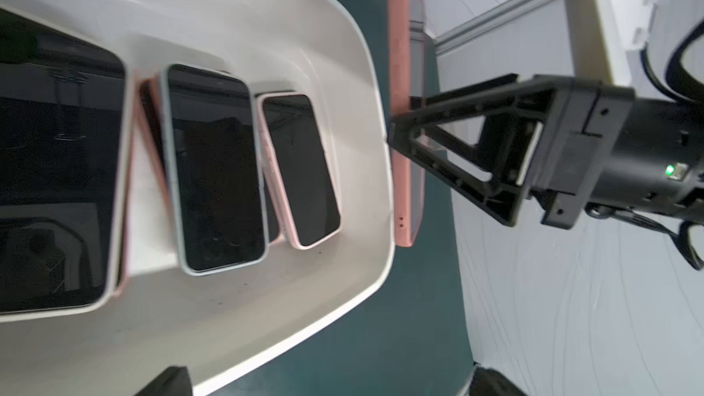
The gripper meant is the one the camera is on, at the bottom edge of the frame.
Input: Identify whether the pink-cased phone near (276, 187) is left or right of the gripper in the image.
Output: Looks like left.
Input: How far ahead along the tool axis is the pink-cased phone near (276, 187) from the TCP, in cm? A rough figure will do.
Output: 20 centimeters or so.
